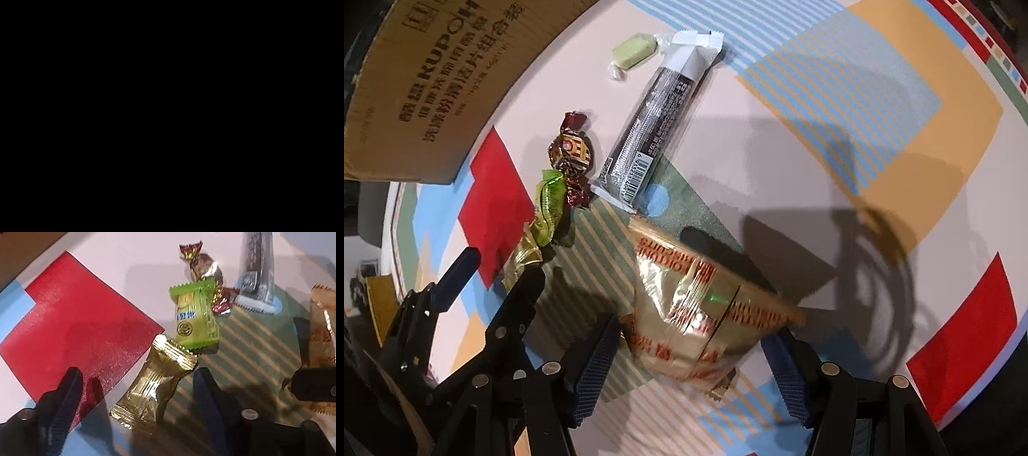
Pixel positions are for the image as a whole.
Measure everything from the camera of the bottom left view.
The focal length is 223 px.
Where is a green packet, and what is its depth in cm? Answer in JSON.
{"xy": [194, 318], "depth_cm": 12.8}
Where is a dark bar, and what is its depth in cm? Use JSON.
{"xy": [256, 263], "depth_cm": 13.9}
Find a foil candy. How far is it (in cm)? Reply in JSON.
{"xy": [207, 271], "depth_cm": 13.6}
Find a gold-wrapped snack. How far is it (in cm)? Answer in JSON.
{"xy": [154, 387], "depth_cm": 12.4}
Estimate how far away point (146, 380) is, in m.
0.126
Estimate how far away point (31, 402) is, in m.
0.130
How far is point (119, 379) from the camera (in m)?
0.132
